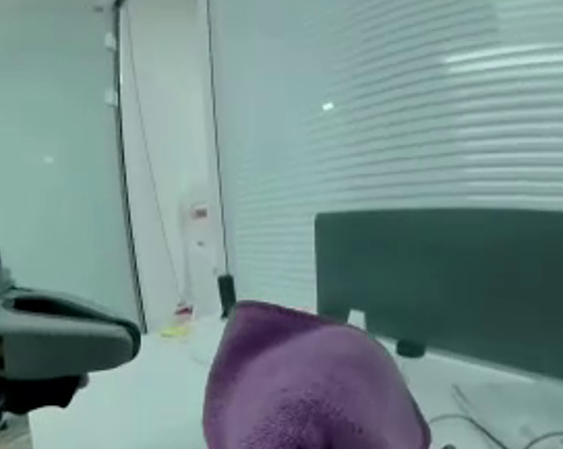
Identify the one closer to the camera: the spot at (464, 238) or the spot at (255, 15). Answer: spot at (464, 238)
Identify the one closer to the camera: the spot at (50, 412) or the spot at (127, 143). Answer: spot at (50, 412)
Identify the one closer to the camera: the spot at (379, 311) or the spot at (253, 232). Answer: spot at (379, 311)
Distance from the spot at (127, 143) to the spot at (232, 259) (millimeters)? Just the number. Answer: 1169
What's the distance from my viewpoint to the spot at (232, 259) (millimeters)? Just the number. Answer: 961
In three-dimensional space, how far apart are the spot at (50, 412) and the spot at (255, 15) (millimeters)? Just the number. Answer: 1030
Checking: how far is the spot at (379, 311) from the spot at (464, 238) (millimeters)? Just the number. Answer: 207
